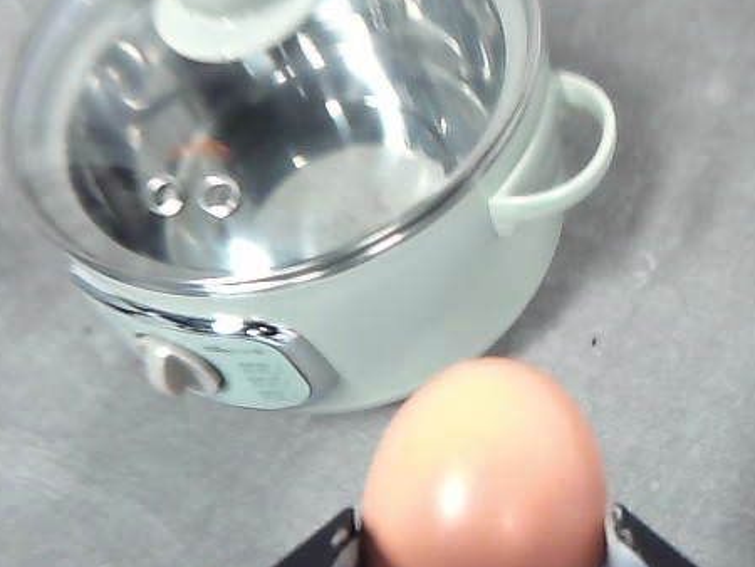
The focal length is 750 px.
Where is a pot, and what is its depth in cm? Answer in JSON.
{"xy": [338, 301], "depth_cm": 29.7}
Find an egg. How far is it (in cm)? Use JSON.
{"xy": [482, 520], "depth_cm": 10.9}
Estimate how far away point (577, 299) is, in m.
0.419
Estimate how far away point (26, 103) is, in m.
0.352
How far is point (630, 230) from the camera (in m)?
0.433
